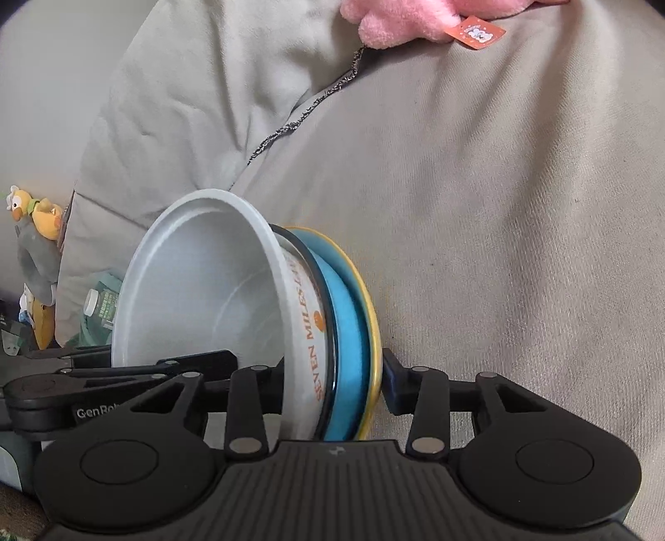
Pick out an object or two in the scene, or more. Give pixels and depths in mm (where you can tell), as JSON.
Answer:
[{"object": "yellow-rimmed plate", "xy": [374, 333]}, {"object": "bed", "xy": [499, 208], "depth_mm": 154}, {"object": "pale grey bowl", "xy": [200, 291], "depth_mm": 159}, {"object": "glossy blue dish", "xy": [347, 333], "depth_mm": 98}, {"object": "capped plastic bottle", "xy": [102, 306], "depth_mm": 505}]

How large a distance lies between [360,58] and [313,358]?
1.144ft

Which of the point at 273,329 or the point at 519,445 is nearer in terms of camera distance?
the point at 519,445

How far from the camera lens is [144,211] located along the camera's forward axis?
0.504m

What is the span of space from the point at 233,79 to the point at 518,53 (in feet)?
1.065

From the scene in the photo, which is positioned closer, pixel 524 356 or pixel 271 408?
pixel 271 408

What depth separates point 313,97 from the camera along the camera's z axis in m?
0.357

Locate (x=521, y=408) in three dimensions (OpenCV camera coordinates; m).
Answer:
(0.050, 0.035, 0.069)

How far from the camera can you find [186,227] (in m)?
0.136

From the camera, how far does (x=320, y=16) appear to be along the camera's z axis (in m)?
0.264

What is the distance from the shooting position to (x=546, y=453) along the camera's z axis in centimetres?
4.6

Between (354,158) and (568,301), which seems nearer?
(568,301)

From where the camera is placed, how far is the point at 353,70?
0.972 ft

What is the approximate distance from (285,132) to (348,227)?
220mm

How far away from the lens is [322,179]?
274 millimetres

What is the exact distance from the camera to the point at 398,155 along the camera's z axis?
8.60 inches

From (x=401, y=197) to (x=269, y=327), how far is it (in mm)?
122

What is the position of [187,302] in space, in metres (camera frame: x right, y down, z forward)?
(-0.083, 0.012, 0.158)
